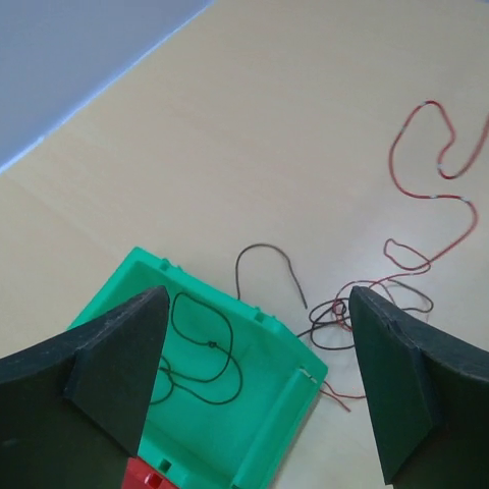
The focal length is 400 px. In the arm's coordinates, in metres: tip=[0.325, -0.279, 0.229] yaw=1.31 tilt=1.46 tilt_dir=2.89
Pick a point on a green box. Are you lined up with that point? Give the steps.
Green box: pixel (231, 445)
Spot straight below the gripper: (295, 395)
Offset right in the image ≈ -0.055 m
Offset up in the image ≈ -0.028 m
Image right, in the arm's axes = (cos(yaw), sin(yaw)) = (cos(1.31), sin(1.31)) = (0.258, 0.966)
Image up, in the arm's axes = (-sin(yaw), cos(yaw)) = (-0.966, 0.258)
Move = offset right × image right + offset up × image up = -0.055 × (0.258, 0.966) + (-0.028) × (-0.966, 0.258) = (0.013, -0.060) m
Goal = tip + move = (0.325, -0.279) + (0.013, -0.060) = (0.338, -0.339) m
Distance to move = √(0.013² + (-0.060)²) = 0.061 m
Lined up (within 0.02 m)? 0.061 ≥ 0.02, so no
